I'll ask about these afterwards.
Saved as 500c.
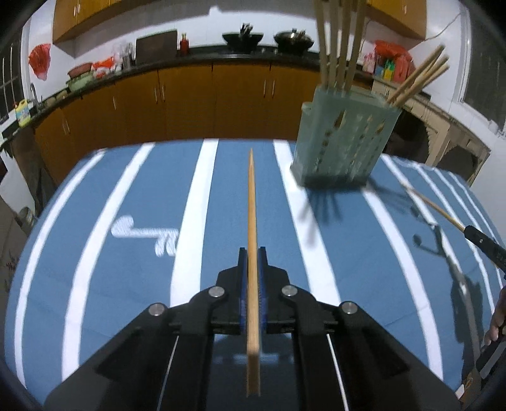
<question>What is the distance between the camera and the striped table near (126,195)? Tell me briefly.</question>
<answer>243 mm from the camera.</answer>
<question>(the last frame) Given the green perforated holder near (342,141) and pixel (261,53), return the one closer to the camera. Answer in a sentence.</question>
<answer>It's the green perforated holder near (342,141).</answer>
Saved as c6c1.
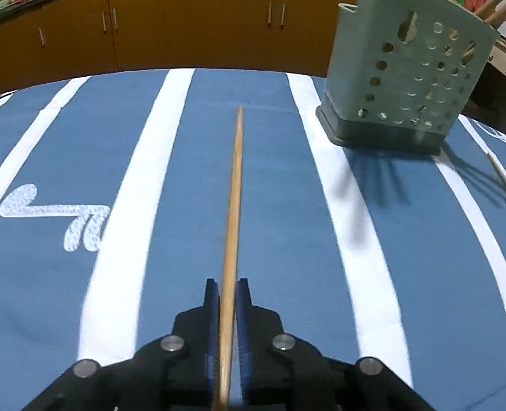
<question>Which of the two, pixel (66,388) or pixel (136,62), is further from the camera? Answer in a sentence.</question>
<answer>Pixel (136,62) is farther.</answer>
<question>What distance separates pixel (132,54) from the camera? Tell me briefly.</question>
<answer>Roughly 1143 mm.</answer>
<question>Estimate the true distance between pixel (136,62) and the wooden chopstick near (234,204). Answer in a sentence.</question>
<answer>It comes to 1364 mm.</answer>
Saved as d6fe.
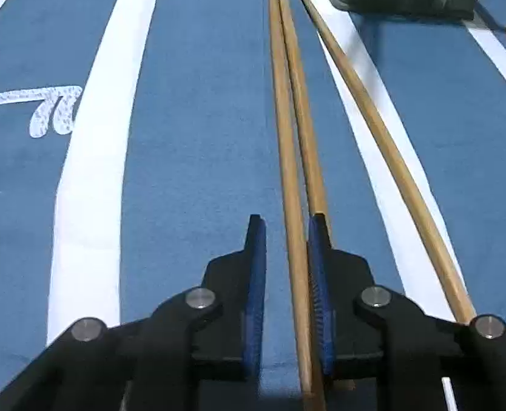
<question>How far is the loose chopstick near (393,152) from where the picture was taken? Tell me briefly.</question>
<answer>Depth: 159 mm.</answer>
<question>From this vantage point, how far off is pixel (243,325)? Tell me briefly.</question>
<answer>Around 78 mm.</answer>
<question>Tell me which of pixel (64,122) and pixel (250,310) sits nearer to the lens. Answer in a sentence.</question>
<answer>Pixel (250,310) is nearer.</answer>
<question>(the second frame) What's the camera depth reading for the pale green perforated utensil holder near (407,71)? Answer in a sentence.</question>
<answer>It's about 168 mm away.</answer>
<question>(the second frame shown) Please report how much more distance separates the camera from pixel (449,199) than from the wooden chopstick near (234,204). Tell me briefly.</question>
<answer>Estimated 36 mm.</answer>
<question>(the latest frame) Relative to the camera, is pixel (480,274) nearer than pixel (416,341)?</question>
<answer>No.</answer>
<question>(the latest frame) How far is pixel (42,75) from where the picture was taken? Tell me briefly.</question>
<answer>Somewhere near 175 mm.</answer>
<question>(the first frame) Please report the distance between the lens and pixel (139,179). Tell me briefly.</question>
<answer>About 268 mm from the camera.</answer>
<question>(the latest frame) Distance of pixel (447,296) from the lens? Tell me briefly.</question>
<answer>129 mm.</answer>
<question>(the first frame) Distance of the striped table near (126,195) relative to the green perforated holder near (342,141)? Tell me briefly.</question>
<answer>roughly 308 mm</answer>
